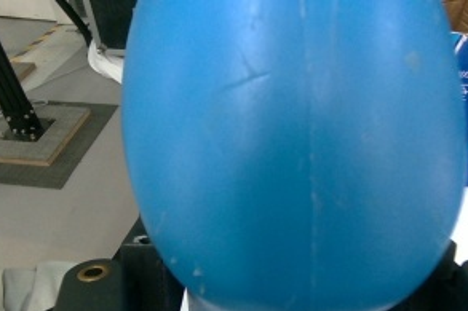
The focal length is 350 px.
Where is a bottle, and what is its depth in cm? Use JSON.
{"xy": [296, 160], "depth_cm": 4.8}
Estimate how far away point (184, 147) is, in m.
0.051
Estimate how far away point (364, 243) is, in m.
0.052
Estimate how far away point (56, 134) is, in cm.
151.0
